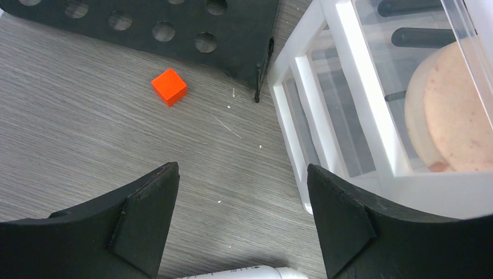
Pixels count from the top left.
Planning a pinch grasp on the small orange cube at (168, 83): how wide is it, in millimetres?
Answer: 27 mm
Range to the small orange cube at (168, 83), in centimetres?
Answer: 24.4 cm
